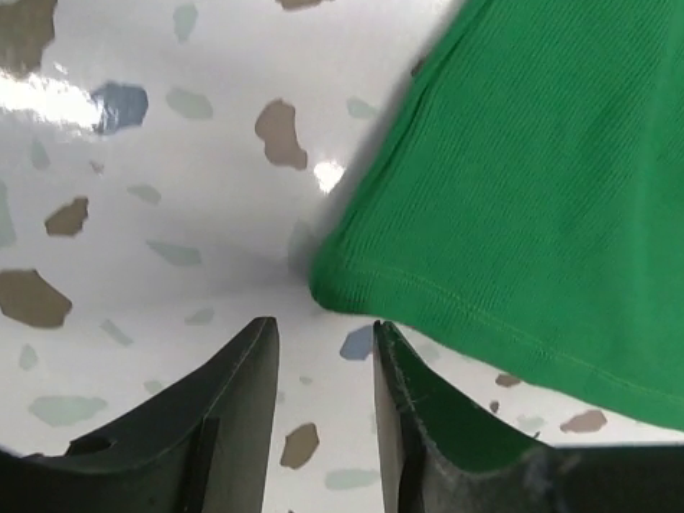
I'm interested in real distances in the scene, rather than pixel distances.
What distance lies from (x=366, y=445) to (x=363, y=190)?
0.10 m

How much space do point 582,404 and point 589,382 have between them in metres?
0.01

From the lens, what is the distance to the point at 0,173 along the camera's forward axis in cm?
13.5

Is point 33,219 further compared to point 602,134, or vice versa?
point 602,134

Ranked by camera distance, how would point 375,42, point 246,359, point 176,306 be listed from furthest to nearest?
point 176,306 → point 375,42 → point 246,359

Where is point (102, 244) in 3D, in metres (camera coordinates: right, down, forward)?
(-0.063, -0.003, 0.148)

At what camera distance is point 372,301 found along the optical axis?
17.1cm

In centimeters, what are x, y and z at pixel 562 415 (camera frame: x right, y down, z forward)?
(8.6, 6.2, 21.8)

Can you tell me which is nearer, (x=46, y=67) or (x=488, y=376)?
(x=46, y=67)

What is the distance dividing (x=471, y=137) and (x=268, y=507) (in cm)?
14.7

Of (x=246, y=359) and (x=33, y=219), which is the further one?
(x=33, y=219)

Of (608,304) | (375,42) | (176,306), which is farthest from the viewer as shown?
(608,304)

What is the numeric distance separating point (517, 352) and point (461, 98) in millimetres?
93

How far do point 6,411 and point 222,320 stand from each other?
6.7cm

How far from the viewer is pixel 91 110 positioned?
0.13 meters

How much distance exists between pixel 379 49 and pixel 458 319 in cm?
8.8

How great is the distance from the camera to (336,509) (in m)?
0.21

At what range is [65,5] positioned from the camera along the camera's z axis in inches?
4.82

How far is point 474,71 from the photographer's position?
0.479 feet

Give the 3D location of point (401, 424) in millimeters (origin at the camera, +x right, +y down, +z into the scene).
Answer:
(9, 25, 83)

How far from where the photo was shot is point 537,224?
17.3 centimetres

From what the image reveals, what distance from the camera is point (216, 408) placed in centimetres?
8.8

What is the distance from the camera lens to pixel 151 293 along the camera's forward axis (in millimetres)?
158
